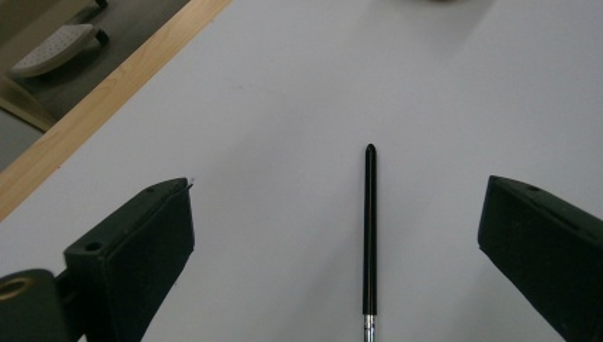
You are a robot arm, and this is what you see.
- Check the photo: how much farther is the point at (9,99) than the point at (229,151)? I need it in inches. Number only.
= 32.2
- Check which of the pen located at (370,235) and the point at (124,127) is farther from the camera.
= point at (124,127)
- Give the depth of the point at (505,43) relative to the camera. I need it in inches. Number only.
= 8.5
